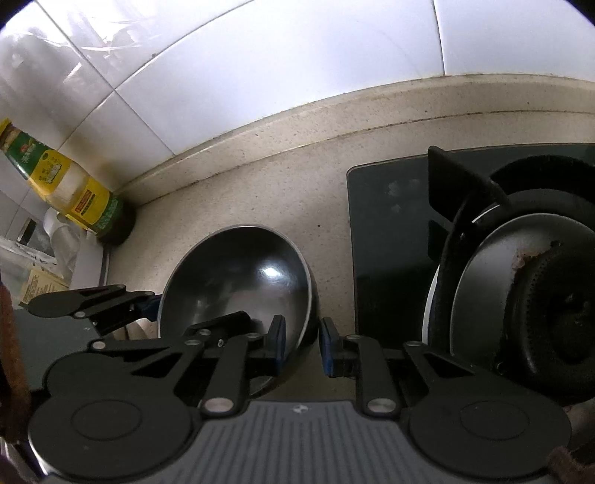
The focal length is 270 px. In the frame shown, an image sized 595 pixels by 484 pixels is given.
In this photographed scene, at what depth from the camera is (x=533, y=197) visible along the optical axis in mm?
138

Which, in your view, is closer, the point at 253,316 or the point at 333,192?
the point at 253,316

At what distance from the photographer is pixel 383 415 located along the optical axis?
0.176 ft

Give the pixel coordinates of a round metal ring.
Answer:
(521, 283)

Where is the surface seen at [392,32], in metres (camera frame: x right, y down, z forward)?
(0.080, -0.193, 0.169)

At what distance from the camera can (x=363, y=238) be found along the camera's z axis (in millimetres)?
200

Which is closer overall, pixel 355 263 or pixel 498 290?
pixel 498 290

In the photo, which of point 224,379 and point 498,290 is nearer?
point 224,379

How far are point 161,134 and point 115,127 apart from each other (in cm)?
6.5

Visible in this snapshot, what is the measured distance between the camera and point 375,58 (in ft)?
0.64

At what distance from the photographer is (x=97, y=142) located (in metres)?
0.27

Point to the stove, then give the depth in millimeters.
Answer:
(387,231), 196 millimeters

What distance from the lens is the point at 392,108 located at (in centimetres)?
23.1

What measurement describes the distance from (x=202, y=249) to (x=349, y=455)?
0.14 m

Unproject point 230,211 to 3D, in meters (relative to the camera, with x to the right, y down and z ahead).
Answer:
(-0.071, -0.048, 0.274)

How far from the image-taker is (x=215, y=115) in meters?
0.26

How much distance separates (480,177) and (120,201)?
1.328ft

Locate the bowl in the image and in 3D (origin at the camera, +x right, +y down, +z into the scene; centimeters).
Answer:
(238, 283), at (-3.8, 1.6, 17.0)

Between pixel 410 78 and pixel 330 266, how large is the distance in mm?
195

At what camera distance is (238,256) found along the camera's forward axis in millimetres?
166
